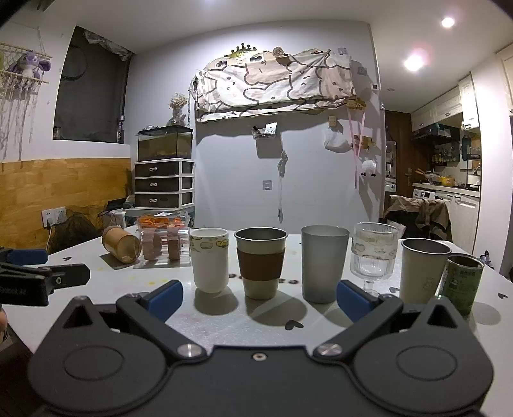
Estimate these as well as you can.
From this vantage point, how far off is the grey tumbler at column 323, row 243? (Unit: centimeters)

32.7 cm

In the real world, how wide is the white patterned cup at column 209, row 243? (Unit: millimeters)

59 mm

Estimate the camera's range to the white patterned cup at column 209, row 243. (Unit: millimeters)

353 mm

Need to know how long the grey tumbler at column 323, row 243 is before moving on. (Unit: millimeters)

124 mm

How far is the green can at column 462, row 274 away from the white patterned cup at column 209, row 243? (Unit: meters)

0.388 m

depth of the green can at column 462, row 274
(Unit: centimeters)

25.1 cm

